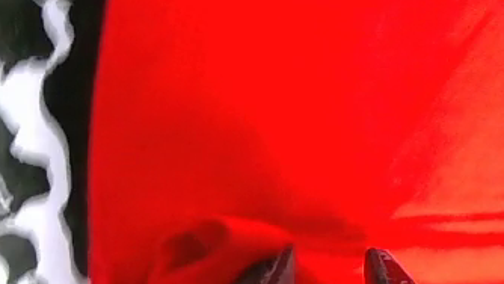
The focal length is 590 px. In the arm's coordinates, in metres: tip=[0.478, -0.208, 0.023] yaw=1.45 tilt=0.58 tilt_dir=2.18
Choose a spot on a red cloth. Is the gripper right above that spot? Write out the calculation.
Red cloth: at (498, 49)
Spot straight below the gripper: (311, 243)
Error right in the image ≈ 0.052 m
Error up in the image ≈ 0.047 m
Image right, in the arm's axes = (cos(yaw), sin(yaw)) = (cos(1.45), sin(1.45)) = (0.121, 0.993)
Image up, in the arm's axes = (-sin(yaw), cos(yaw)) = (-0.993, 0.121)
Move = error right × image right + error up × image up = 0.052 × (0.121, 0.993) + 0.047 × (-0.993, 0.121) = (-0.040, 0.057) m
Target = tip + move = (0.478, -0.208) + (-0.040, 0.057) = (0.438, -0.151) m
Length of the move = √((-0.040)² + 0.057²) = 0.070 m
Lined up (within 0.02 m)? 0.070 ≥ 0.02, so no
